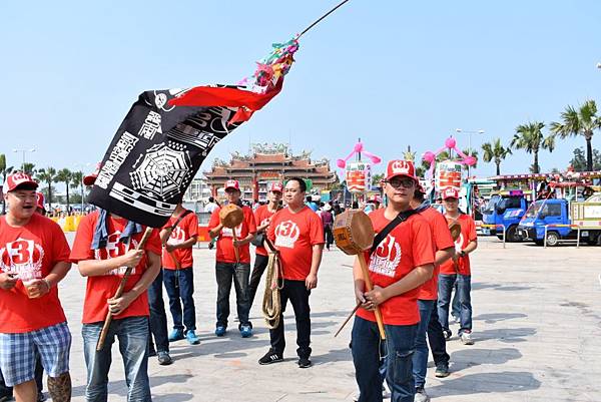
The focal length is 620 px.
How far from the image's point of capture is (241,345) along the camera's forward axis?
736cm

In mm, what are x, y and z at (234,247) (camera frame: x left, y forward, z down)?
(819, 7723, 575)

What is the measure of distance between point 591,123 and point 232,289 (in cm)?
3376

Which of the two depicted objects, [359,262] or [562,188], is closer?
[359,262]

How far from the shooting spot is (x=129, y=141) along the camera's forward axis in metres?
3.79

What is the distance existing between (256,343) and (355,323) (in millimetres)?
3558

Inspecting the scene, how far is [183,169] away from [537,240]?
23.5 m

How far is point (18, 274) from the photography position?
13.8 ft

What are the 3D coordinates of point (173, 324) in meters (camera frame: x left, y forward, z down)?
(1.61, 7.84, 1.56)

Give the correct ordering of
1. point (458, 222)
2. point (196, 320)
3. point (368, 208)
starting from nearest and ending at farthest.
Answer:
point (458, 222) → point (196, 320) → point (368, 208)

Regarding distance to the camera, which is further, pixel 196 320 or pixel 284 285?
pixel 196 320

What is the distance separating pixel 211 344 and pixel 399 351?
12.9 ft

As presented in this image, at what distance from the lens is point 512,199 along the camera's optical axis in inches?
1126

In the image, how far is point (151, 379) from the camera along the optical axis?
596 centimetres

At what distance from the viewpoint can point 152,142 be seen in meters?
3.76

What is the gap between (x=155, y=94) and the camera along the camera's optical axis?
3773 mm

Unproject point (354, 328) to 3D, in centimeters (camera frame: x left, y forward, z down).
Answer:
(-36, 414, 85)

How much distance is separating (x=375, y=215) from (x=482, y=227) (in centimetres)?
2747

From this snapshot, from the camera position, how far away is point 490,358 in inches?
265

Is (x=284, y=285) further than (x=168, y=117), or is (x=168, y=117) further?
(x=284, y=285)

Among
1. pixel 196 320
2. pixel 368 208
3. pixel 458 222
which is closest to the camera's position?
pixel 458 222

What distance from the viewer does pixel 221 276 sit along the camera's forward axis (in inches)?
311

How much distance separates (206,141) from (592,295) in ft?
31.7
